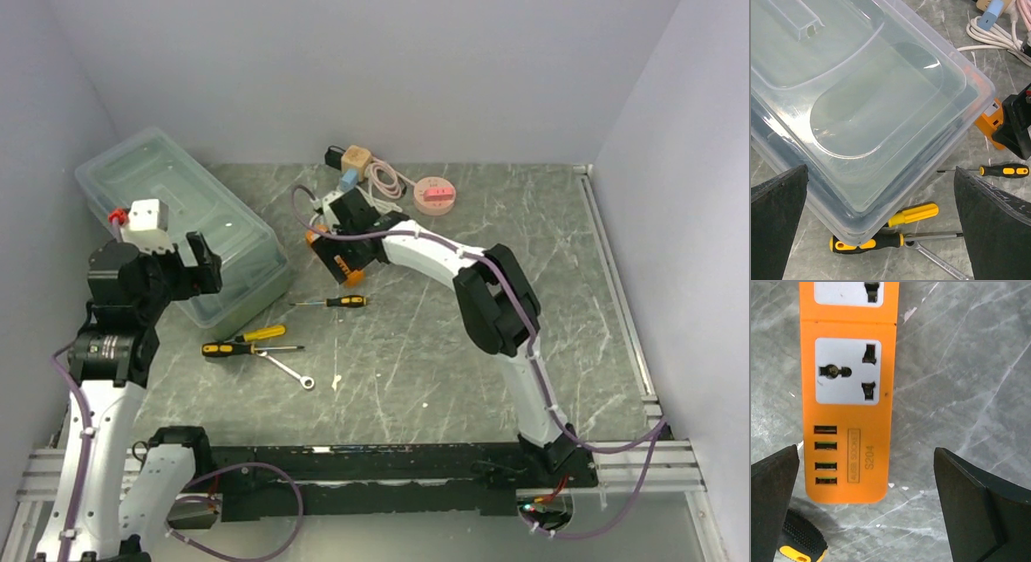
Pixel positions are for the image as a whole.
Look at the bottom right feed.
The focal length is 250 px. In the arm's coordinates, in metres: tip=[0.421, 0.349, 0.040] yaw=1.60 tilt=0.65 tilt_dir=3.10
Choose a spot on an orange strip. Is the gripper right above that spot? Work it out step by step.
Orange strip: at (848, 399)
Going straight down, the gripper lands at: (865, 452)
Offset right in the image: about -0.008 m
Offset up in the image: about 0.033 m
Image right, in the arm's axes = (cos(yaw), sin(yaw)) = (cos(1.60), sin(1.60)) = (-0.029, 1.000)
Image up, in the arm's axes = (-sin(yaw), cos(yaw)) = (-1.000, -0.029)
Move = offset right * image right + offset up * image up = -0.008 * (-0.029, 1.000) + 0.033 * (-1.000, -0.029) = (-0.033, -0.009) m
Goal = tip + move = (0.421, 0.349) + (-0.033, -0.009) = (0.388, 0.340) m
Length of the move = sqrt((-0.033)^2 + (-0.009)^2) = 0.034 m
Lined up (within 0.02 m)? 0.034 >= 0.02, so no
